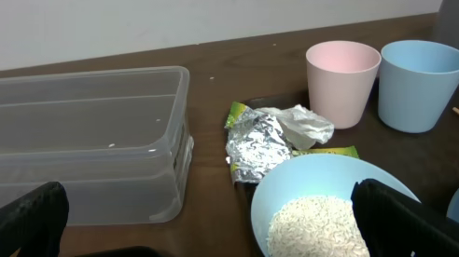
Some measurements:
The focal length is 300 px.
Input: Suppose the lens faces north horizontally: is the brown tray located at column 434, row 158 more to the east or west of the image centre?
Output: East
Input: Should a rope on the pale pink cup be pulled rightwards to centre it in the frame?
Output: No
